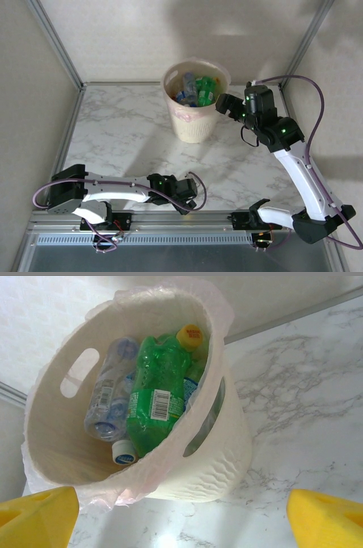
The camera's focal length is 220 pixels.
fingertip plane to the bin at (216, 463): 15.6 cm
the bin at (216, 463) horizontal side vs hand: Right
